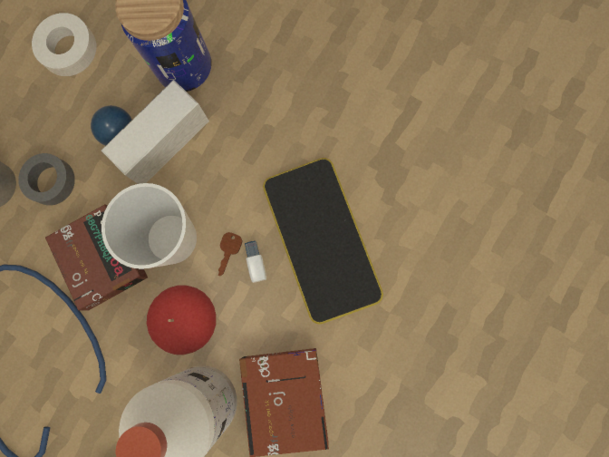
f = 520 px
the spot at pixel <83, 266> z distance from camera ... 0.502 metres.
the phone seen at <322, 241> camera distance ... 0.515 metres.
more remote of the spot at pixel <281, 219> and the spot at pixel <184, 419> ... The spot at pixel <281, 219>.
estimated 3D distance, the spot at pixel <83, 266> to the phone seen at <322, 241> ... 0.238 metres.
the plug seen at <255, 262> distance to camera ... 0.508 metres.
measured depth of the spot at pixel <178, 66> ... 0.493 metres.
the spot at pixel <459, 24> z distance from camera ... 0.553 metres.
